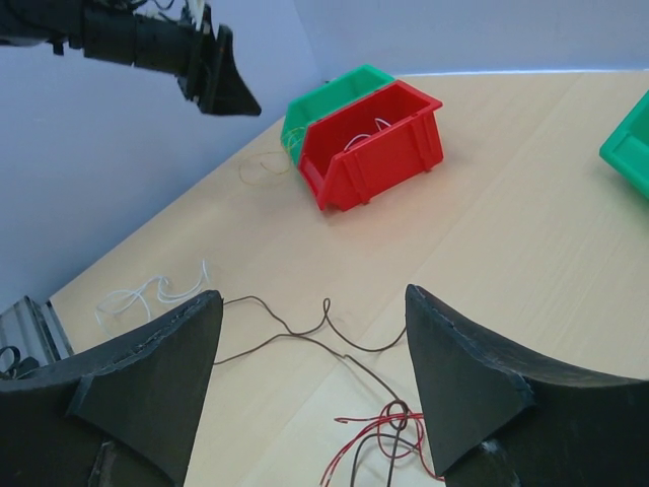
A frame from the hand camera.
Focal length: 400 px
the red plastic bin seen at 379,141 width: 17.8 centimeters
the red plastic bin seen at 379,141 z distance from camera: 45.1 centimeters
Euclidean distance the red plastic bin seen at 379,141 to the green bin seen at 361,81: 23.8 centimeters
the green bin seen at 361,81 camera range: 64.0 centimeters
